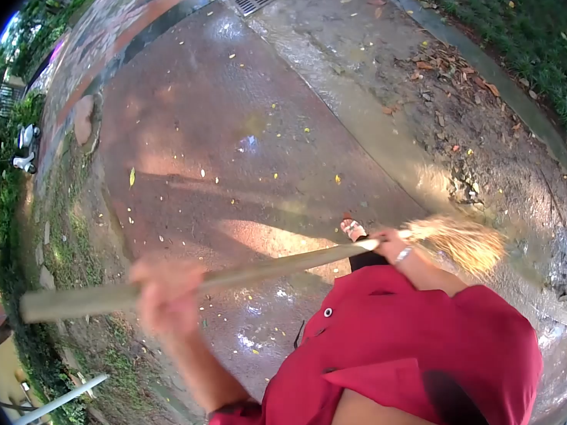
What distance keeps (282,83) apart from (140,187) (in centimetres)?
147.6

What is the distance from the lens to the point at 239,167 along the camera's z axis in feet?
4.968

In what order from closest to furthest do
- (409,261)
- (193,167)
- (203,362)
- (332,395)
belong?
(332,395) < (203,362) < (409,261) < (193,167)

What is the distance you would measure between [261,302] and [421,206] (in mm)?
1184

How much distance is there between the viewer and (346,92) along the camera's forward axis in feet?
4.359

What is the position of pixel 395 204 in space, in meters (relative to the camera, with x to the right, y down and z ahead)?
(0.622, -0.047, 1.219)

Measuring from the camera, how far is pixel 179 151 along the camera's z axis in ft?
5.529

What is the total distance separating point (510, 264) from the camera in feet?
3.430

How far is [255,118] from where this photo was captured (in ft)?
4.868

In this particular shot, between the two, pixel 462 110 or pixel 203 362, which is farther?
pixel 462 110

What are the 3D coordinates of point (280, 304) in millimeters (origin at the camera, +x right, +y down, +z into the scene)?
(-29, 592, 1458)

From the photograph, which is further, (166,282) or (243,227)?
(243,227)

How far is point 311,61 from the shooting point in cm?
139.5

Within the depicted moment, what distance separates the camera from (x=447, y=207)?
117.0cm

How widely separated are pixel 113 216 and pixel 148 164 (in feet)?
2.594

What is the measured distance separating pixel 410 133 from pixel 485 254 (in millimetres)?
883

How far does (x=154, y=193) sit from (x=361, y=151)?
64.04 inches

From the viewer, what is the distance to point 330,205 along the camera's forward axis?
1353 millimetres

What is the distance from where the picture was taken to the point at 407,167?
1266 mm

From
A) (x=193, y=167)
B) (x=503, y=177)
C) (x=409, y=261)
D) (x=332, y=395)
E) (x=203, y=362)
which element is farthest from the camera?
(x=193, y=167)

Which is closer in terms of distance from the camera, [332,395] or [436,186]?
[332,395]

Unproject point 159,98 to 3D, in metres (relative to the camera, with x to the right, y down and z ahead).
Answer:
(-1.158, -1.031, 1.768)

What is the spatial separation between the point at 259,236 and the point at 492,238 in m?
1.488
